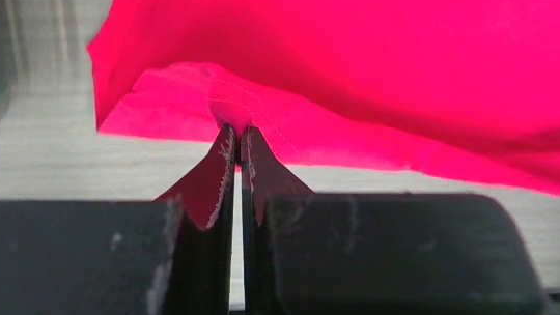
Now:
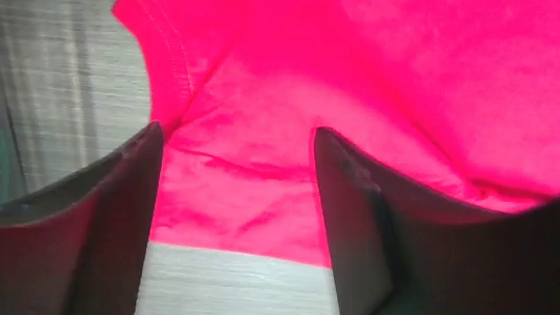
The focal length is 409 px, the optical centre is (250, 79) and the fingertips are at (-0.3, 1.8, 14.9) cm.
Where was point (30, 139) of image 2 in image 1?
[10, 3]
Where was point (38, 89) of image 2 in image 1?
out of view
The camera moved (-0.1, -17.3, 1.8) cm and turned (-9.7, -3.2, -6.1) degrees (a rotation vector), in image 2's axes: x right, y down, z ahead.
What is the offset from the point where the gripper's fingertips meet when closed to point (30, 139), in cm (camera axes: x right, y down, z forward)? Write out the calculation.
Match in image 1: (10, 3)
Lens distortion: small
With the camera's turn undone = (10, 3) rotated by (9.7, 3.2, 6.1) degrees = (42, -93)
Shift in y = -93 − 139 = -232 px
Pixels from centre = -93 − 79 = -172 px
Depth = (focal length × move down − pixels from centre × move ahead) ÷ shift = (409 × (-17.3) − (-172) × 1.8) ÷ (-232) = (-7075.7 − (-309.6)) ÷ (-232) = -6766.1 ÷ (-232) = 29.2 cm
Right of the camera ≈ -15.9 cm
Down from the camera ≈ 4.3 cm
From the fingertips = (right, down, depth) − fingertips = (-15.9, 4.3, 29.2) − (-0.3, 1.8, 14.9) = (-15.6, 2.5, 14.3) cm
Between the fingers? no
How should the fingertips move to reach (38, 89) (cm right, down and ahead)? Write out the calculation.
Match in image 1: out of view, so can't triangulate
Depth by eye ≈ 27.0 cm
Right of the camera = (x − centre x) × depth ÷ focal length = (38 − 250) × 27.0 ÷ 409 = -14.0 cm
Down from the camera = (y − centre y) × depth ÷ focal length = (89 − 79) × 27.0 ÷ 409 = 0.7 cm
From the fingertips = (right, down, depth) − fingertips = (-14.0, 0.7, 27.0) − (-0.3, 1.8, 14.9) = (-13.7, -1.1, 12.1) cm
Between the fingers? no
